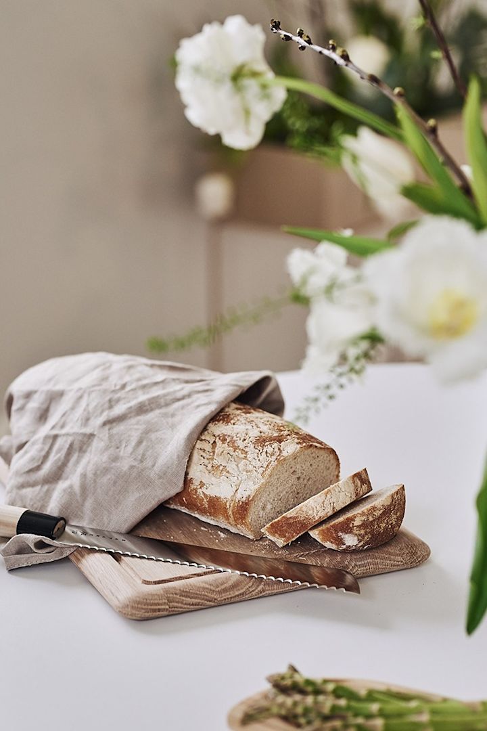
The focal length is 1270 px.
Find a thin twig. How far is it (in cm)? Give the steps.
Location: (385, 90)
Opposite edges: (271, 21), (471, 189)
Size in pixels = sqrt((471 - 271)**2 + (189 - 21)**2) = 261 px
Real size ~ 17.3 cm
Distance from the camera = focal length * real size / size in pixels = 1270 * 17.3 / 261 = 84.2 cm
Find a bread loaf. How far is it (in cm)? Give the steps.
Location: (253, 470)
Opposite edges: (165, 503), (333, 449)
Size in pixels = sqrt((333 - 165)**2 + (503 - 449)**2) = 176 px
Real size ~ 14.8 cm
Distance from the camera = focal length * real size / size in pixels = 1270 * 14.8 / 176 = 106.8 cm
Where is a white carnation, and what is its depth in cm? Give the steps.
Location: (227, 81)
Opposite edges: (212, 23), (245, 148)
Size in pixels = sqrt((245 - 212)**2 + (148 - 23)**2) = 129 px
Real size ~ 9.3 cm
Distance from the camera = focal length * real size / size in pixels = 1270 * 9.3 / 129 = 91.6 cm
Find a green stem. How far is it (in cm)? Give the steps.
Location: (221, 326)
Opposite edges: (153, 350), (294, 295)
Size in pixels = sqrt((294 - 153)**2 + (350 - 295)**2) = 151 px
Real size ~ 8.6 cm
Distance from the camera = focal length * real size / size in pixels = 1270 * 8.6 / 151 = 72.3 cm
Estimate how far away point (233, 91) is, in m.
0.908
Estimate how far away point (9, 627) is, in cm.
92.0
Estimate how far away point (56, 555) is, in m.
1.013
